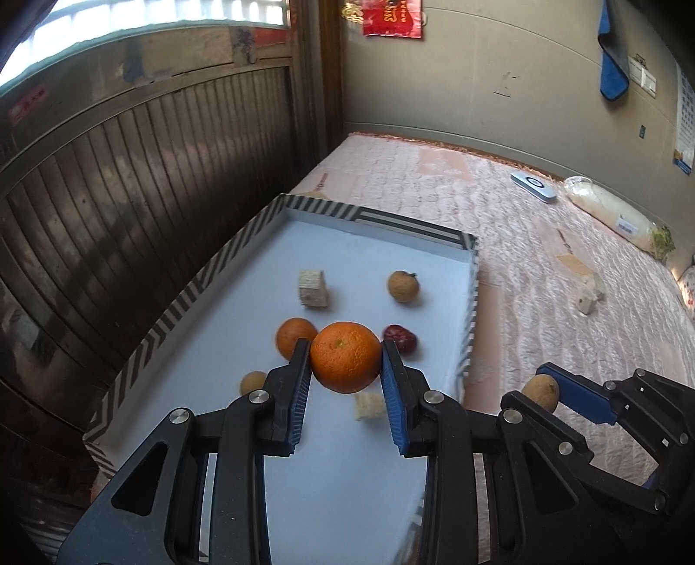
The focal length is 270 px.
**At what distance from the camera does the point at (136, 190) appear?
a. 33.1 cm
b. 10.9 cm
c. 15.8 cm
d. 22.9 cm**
d

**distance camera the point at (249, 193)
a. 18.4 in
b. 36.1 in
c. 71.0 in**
a

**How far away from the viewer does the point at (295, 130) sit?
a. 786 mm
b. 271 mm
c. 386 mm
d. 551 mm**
d

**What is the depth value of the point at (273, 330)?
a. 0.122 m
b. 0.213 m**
b

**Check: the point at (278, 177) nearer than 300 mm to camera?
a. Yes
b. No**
b

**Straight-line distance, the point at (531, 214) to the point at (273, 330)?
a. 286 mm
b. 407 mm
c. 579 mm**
b

